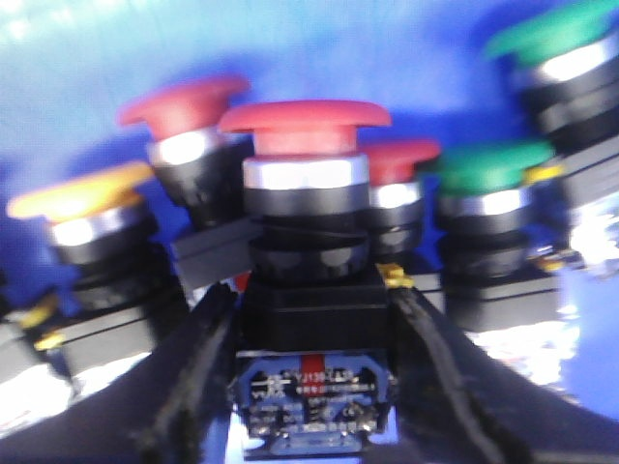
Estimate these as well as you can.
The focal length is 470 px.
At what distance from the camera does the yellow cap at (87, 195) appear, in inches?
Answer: about 5.1 inches
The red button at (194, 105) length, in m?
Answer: about 0.033 meters
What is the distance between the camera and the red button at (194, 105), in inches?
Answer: about 5.0 inches
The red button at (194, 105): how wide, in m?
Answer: about 0.012 meters
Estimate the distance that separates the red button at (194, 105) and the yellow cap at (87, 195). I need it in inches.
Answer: about 1.5 inches
